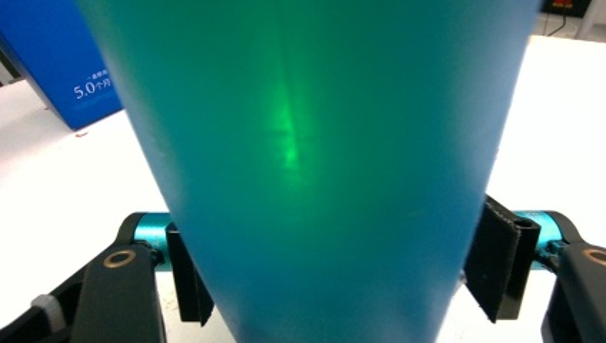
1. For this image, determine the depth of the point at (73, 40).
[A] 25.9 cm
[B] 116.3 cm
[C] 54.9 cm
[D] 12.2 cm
[A]
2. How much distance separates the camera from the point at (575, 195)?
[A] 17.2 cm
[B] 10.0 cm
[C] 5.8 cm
[A]
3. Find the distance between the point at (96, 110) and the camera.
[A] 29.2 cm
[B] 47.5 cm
[A]
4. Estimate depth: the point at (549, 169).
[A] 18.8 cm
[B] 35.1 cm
[A]
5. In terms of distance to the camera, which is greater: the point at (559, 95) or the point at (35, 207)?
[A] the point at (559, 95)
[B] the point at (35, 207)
[A]
